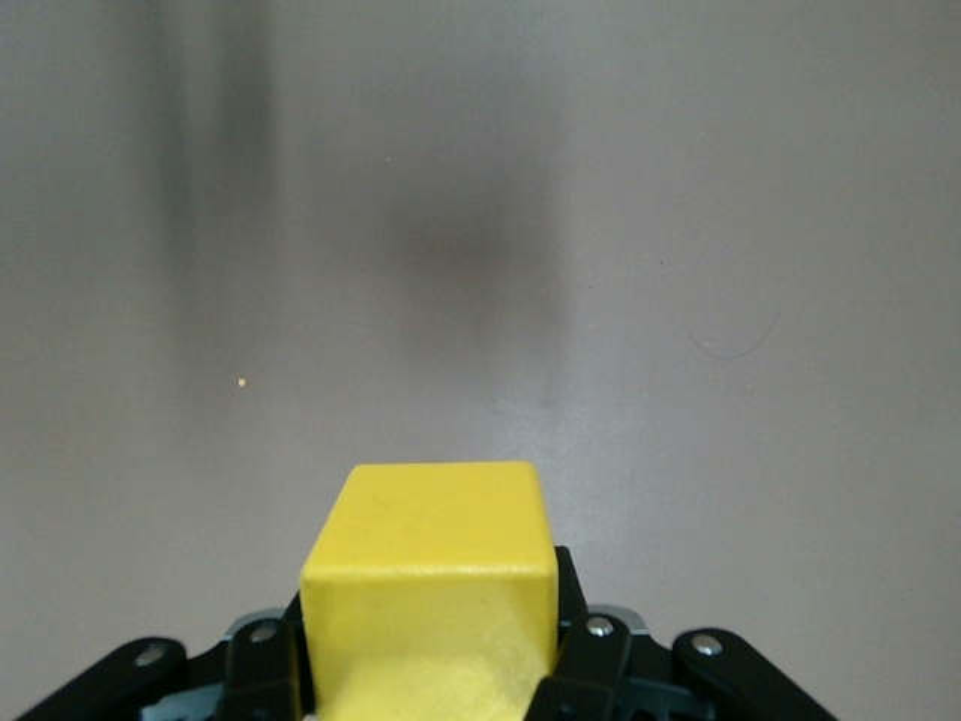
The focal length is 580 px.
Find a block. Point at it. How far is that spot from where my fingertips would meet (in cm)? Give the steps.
Where the fingertips would meet: pixel (445, 574), depth ≈ 16.4 cm
Block: pixel (428, 577), depth ≈ 10.7 cm
Forward = object depth - fingertip depth = 10.7 - 16.4 = -5.7 cm
Right of the fingertips ≈ 0.1 cm
Down from the fingertips ≈ -2.0 cm
Straight-line distance = sqrt(forward^2 + right^2 + down^2) = sqrt((-5.7)^2 + 0.1^2 + (-2.0)^2) = 6.0 cm
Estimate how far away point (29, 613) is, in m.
0.397
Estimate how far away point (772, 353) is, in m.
0.357
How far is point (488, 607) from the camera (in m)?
0.108
